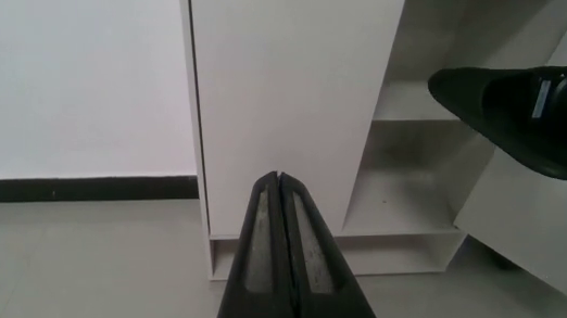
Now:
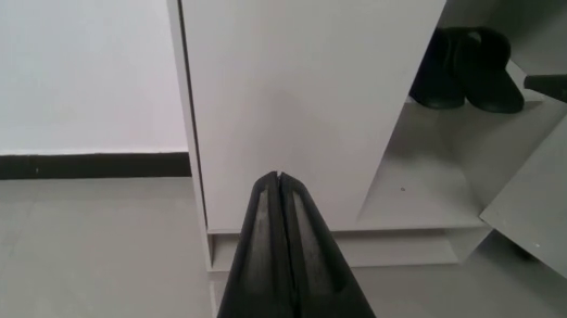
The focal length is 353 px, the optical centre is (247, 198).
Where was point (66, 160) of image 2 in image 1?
[82, 183]
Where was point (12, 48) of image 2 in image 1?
[44, 84]
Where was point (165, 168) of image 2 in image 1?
[172, 191]
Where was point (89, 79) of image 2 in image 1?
[108, 111]
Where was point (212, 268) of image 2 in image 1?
[213, 276]
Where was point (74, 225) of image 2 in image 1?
[87, 241]
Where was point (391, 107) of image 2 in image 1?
[362, 121]
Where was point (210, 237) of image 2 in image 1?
[212, 244]
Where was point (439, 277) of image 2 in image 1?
[423, 284]
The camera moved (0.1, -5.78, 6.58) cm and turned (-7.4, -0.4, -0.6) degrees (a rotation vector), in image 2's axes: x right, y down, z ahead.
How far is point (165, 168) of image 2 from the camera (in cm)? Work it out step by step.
Same point in image 1: (172, 191)
Lens distortion: small
Without the rotation = (172, 191) rotated by (7.4, 0.4, 0.6) degrees = (174, 144)
Disparity in y = 144 - 168 = -24 px
Pixels from centre = 144 - 198 = -54 px
Depth = (focal length * move down - pixels from centre * move ahead) / disparity = (353 * (-5.78) - (-54) * 6.58) / (-24) = (-2040.34 - (-355.32)) / (-24) = -1685.02 / (-24) = 70.2 cm
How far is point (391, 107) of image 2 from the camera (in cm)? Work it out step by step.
Same point in image 1: (362, 121)
Lens distortion: small
Without the rotation = (362, 121) rotated by (7.4, 0.4, 0.6) degrees = (370, 73)
Disparity in y = 73 - 107 = -34 px
Pixels from centre = 73 - 198 = -125 px
Depth = (focal length * move down - pixels from centre * move ahead) / disparity = (353 * (-5.78) - (-125) * 6.58) / (-34) = (-2040.34 - (-822.5)) / (-34) = -1217.84 / (-34) = 35.8 cm
